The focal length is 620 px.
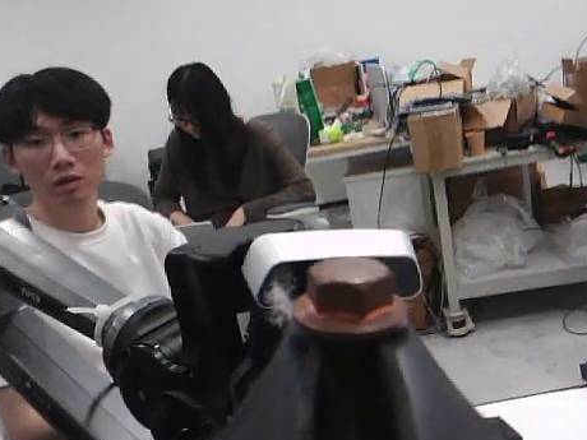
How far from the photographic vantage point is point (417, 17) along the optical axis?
3.376 m

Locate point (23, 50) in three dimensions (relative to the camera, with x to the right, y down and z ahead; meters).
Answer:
(-1.416, -0.897, 3.455)

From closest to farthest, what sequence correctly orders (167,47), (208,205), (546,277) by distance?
(208,205)
(546,277)
(167,47)

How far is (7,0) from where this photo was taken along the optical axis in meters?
3.397

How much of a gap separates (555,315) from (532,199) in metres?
0.743

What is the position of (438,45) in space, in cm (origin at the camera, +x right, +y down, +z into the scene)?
(79.3, -95.8, 340.8)

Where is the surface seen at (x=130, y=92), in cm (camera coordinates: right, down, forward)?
(-87.7, -69.3, 350.1)

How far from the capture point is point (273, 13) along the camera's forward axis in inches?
133.46

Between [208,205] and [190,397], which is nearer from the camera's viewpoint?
[190,397]

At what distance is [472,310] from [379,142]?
2.904 feet

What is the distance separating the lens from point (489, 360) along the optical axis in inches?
92.86

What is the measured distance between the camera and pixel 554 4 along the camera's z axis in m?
3.332

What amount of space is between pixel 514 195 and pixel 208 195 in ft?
5.423

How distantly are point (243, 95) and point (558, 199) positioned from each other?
5.744ft

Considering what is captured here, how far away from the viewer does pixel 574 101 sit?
2.708 metres

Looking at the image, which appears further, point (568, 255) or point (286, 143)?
point (568, 255)

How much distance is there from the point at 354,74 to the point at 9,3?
1827 mm

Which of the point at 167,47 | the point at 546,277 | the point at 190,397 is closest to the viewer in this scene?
the point at 190,397

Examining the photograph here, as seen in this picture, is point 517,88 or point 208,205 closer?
point 208,205

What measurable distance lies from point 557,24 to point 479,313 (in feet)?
5.589

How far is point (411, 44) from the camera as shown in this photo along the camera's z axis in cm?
341.1

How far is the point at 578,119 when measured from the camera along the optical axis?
2696 millimetres

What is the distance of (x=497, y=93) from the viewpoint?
9.139ft
